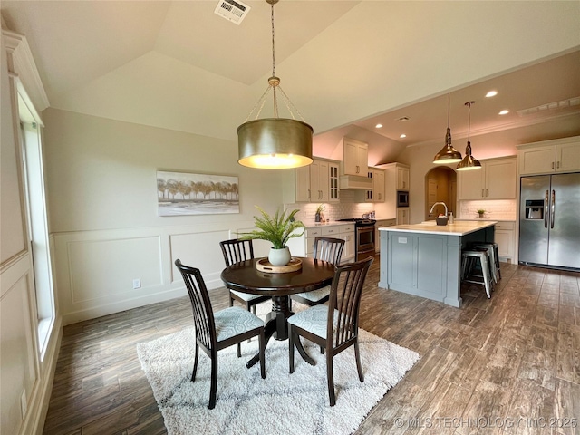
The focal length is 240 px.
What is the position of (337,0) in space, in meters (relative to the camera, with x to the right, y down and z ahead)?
(0.45, -2.07, 2.33)

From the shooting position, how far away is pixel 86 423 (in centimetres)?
155

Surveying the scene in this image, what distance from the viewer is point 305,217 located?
5352 mm

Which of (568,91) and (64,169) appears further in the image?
(568,91)

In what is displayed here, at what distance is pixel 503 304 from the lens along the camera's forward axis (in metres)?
3.17

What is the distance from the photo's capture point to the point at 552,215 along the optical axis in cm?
458

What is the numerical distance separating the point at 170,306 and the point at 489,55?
4430mm

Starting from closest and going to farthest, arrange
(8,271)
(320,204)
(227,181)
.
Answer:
(8,271) < (227,181) < (320,204)

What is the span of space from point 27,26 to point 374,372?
11.0 feet

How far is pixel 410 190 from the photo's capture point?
7195 millimetres

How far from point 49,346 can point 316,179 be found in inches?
175

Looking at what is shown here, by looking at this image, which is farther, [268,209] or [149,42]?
[268,209]

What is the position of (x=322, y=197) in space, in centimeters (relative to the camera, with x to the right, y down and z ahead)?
(70, -44, 528)

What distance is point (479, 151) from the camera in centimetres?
597

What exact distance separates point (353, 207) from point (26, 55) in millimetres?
6051

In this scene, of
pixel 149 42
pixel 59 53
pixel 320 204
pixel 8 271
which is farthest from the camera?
pixel 320 204

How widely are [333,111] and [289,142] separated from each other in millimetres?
2119

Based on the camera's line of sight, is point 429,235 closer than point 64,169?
No

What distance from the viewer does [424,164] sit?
6867 millimetres

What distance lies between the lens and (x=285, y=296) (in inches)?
86.8

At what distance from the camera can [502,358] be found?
6.87 feet

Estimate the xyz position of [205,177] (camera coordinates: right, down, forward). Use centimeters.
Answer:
(-132, -63, 382)

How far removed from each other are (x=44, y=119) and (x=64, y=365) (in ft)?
8.31
